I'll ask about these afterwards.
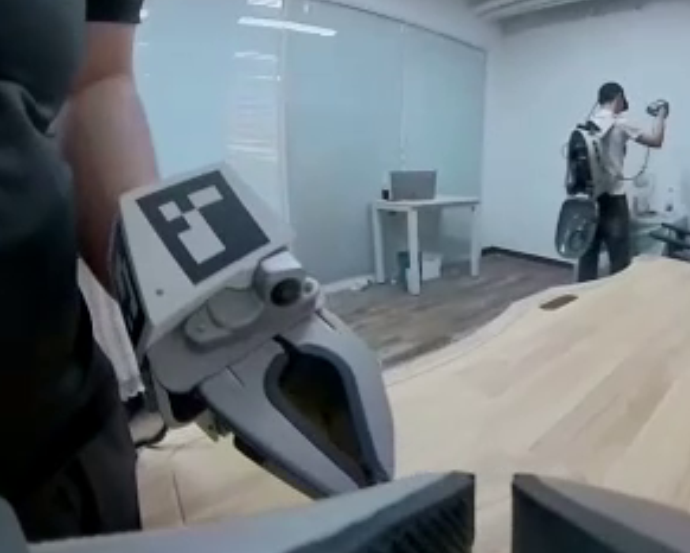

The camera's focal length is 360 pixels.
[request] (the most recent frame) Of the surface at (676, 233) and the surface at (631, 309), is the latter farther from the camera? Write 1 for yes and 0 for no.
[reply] 0
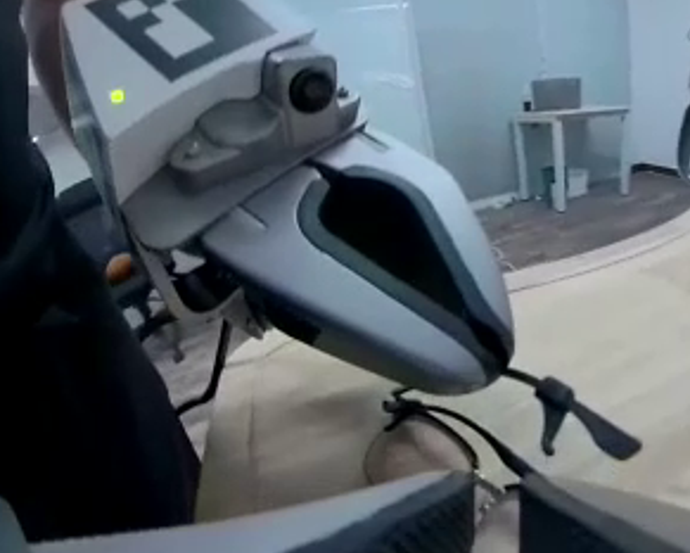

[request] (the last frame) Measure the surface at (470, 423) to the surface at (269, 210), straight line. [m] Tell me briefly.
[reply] About 0.14 m, straight-line.
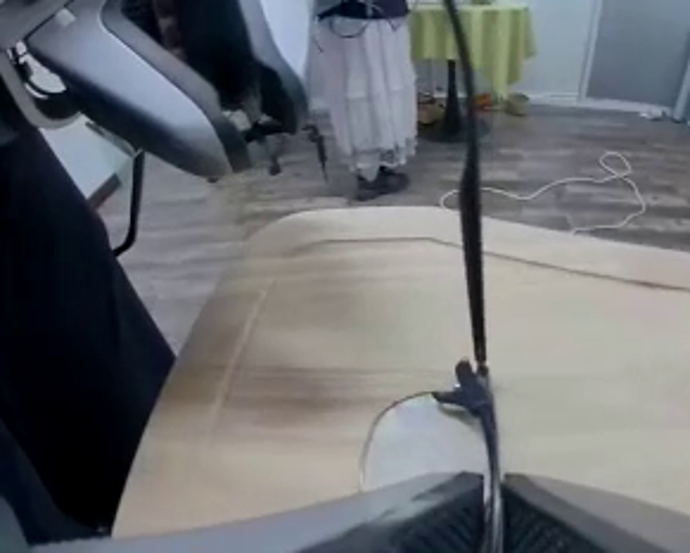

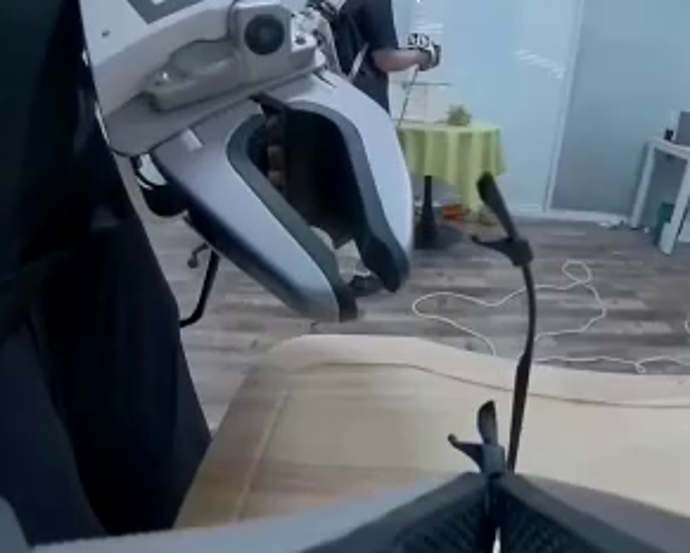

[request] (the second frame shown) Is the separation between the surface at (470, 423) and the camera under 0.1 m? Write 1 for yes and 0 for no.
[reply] 0
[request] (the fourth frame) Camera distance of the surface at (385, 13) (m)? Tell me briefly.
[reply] It's about 1.10 m away.
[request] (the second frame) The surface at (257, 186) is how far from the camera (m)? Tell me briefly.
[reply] 0.13 m or so.
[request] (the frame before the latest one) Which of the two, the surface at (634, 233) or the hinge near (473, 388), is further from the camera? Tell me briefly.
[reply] The surface at (634, 233), it's more distant.
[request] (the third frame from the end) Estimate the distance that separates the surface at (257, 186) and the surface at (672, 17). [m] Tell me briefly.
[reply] Straight line: 4.18 m.
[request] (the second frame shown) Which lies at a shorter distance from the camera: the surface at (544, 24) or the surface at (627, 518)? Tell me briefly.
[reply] Pretty sure it's the surface at (627, 518).
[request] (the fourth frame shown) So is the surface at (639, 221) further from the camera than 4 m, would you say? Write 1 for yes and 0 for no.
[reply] 0
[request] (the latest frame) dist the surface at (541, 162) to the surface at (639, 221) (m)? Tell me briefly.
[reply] Just about 1.03 m.
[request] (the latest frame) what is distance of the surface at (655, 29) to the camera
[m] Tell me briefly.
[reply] 1.68 m from the camera.
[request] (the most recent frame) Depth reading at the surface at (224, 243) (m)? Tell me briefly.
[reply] Looks like 0.14 m.
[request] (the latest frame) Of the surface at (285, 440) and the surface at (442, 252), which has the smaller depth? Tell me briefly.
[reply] The surface at (285, 440).
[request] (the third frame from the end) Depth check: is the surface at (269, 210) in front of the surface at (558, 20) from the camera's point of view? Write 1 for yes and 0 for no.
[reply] 1
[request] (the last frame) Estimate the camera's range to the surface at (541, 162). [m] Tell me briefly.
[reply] 2.45 m, roughly.
